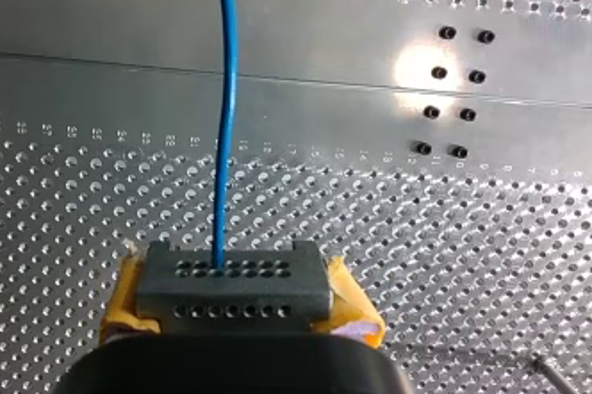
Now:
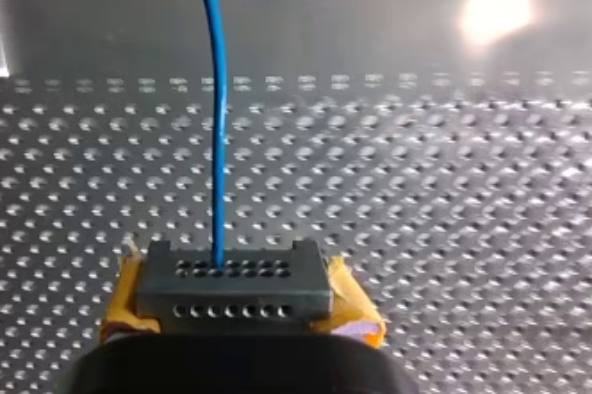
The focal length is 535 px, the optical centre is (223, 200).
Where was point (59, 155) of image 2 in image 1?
out of view
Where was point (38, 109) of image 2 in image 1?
out of view
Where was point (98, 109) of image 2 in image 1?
out of view
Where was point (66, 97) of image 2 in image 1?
out of view
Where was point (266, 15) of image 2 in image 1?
[117, 86]
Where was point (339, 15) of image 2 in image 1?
[171, 92]
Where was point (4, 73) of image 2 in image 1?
out of view
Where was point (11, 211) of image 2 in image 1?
out of view
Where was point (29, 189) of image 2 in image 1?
out of view
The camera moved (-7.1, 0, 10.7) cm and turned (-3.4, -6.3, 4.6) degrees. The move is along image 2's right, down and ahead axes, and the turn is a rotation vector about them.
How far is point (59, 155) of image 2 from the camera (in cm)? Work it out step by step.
In image 1: out of view, so can't triangulate
Depth: about 36.0 cm
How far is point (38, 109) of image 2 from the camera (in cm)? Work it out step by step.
In image 1: out of view, so can't triangulate
Depth: about 34.9 cm
